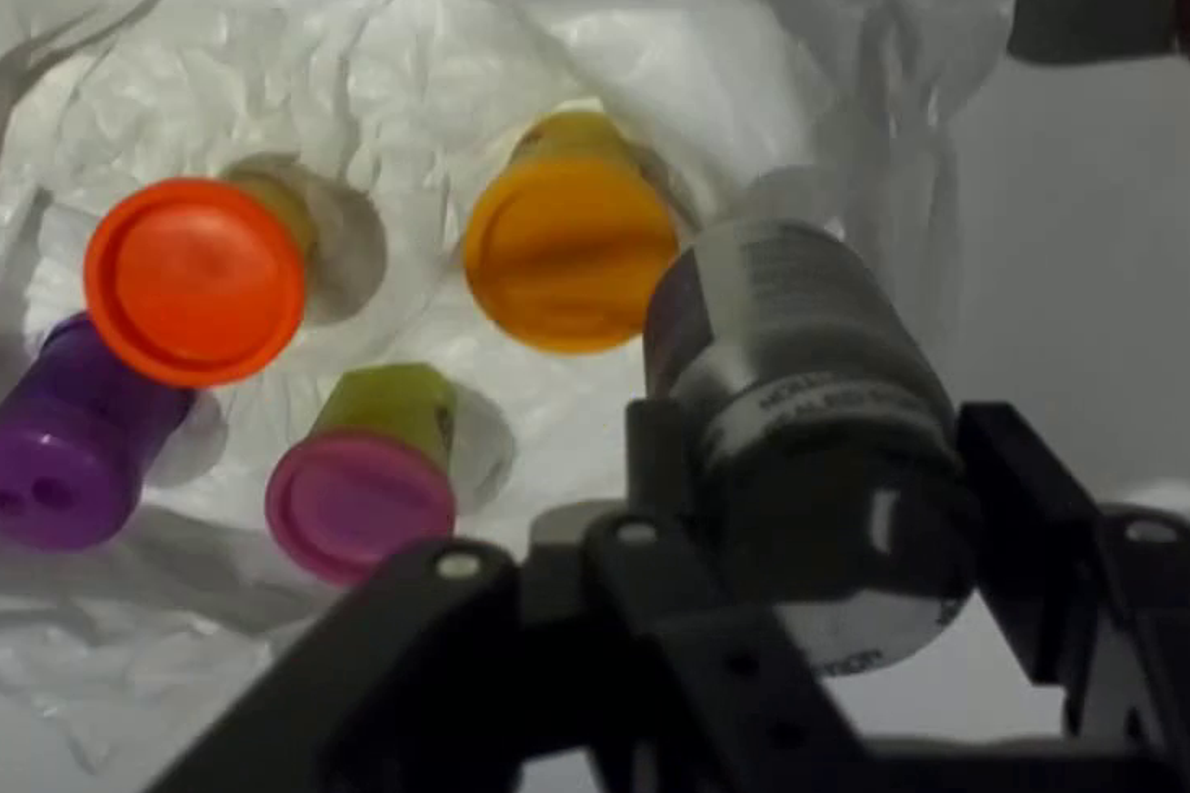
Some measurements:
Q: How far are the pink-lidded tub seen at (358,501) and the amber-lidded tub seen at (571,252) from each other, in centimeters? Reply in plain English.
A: I get 9.5 cm.
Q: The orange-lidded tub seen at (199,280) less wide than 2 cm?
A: no
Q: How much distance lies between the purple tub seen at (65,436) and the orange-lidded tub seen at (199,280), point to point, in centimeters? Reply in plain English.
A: They're about 6.1 cm apart.
